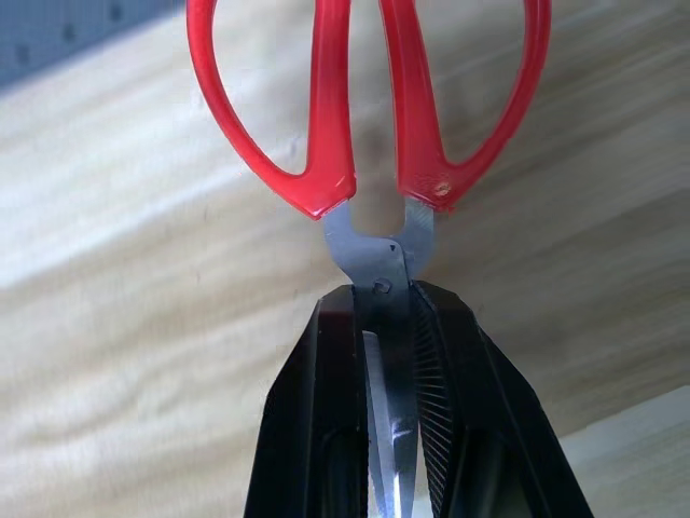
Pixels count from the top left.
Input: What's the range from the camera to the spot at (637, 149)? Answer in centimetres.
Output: Close to 14.5 cm.
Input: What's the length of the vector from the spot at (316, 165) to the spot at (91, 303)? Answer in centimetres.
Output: They're about 13.2 cm apart.
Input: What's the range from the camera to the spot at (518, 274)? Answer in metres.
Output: Close to 0.147 m.
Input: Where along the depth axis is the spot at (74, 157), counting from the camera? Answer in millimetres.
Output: Approximately 192 mm.
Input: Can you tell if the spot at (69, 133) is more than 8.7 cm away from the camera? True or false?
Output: True
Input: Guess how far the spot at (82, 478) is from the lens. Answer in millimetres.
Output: Around 163 mm.
